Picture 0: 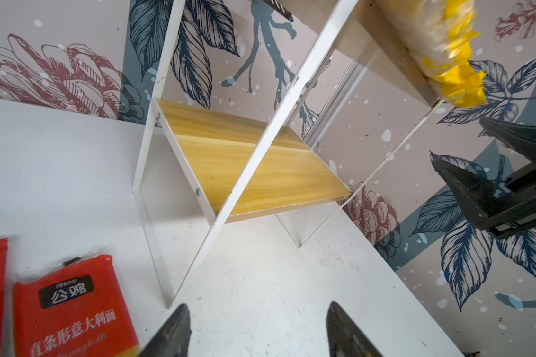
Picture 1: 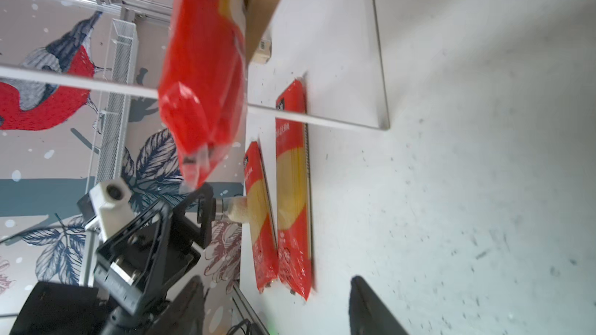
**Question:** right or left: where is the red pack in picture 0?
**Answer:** left

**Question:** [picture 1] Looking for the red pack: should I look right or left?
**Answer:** left

